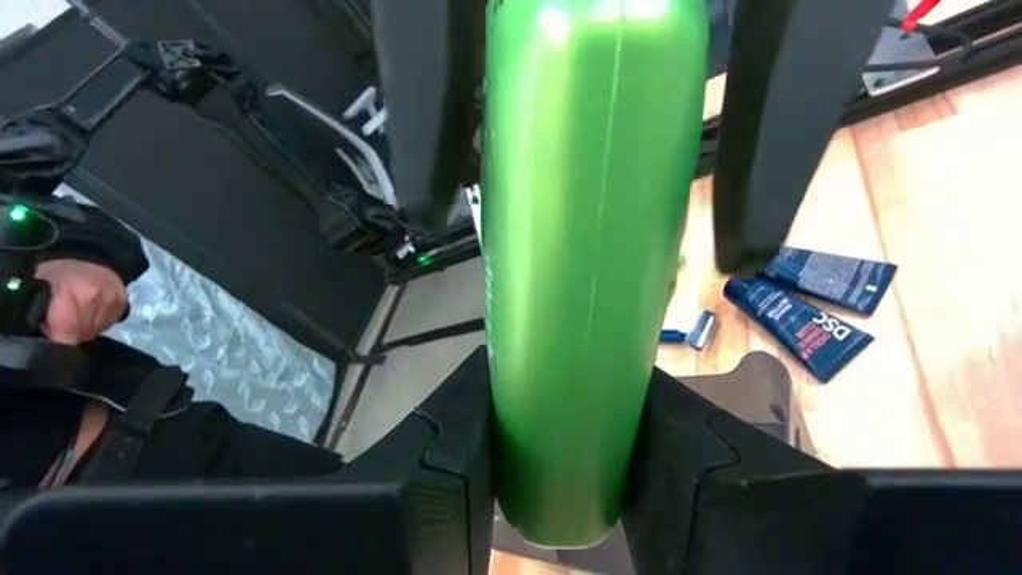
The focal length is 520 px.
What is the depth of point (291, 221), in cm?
242.9
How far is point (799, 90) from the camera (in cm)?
5.3
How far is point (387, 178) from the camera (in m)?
2.217
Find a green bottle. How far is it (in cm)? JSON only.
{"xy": [590, 240], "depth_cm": 6.2}
